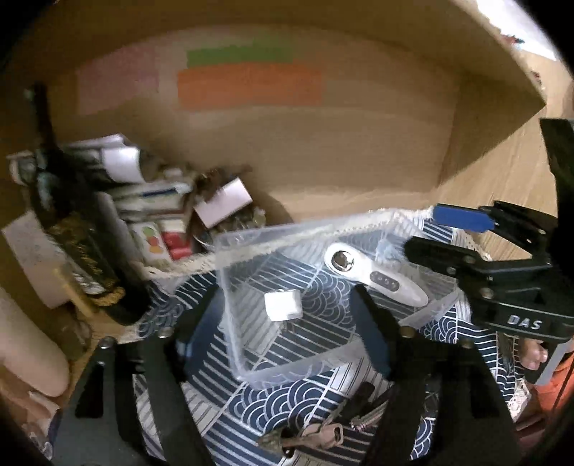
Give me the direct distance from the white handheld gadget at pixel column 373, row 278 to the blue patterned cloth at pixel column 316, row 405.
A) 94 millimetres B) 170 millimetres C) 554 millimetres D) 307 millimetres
B
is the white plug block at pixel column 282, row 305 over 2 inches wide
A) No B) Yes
A
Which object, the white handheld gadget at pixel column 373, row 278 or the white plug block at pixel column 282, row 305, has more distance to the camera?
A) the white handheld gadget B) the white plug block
A
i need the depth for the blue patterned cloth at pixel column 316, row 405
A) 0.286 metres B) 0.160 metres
B
